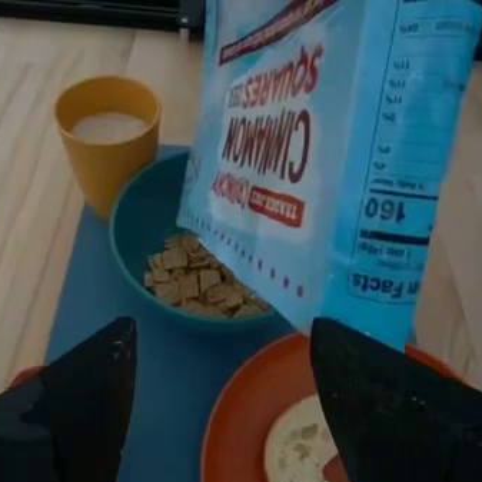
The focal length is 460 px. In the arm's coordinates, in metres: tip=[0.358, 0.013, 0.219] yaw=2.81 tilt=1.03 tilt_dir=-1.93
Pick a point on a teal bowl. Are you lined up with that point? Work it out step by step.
Teal bowl: at (138, 235)
Going straight down, the gripper lands: below the picture
Offset right in the picture ≈ -0.044 m
Offset up in the picture ≈ 0.187 m
Picture right, in the arm's axes = (cos(yaw), sin(yaw)) = (cos(2.81), sin(2.81)) = (-0.946, 0.326)
Picture up, in the arm's axes = (-sin(yaw), cos(yaw)) = (-0.326, -0.946)
Move = offset right × picture right + offset up × picture up = -0.044 × (-0.946, 0.326) + 0.187 × (-0.326, -0.946) = (-0.019, -0.191) m
Goal = tip + move = (0.358, 0.013) + (-0.019, -0.191) = (0.339, -0.178) m
Distance to move = √((-0.019)² + (-0.191)²) = 0.192 m
Lined up (within 0.02 m)? 0.192 ≥ 0.02, so no
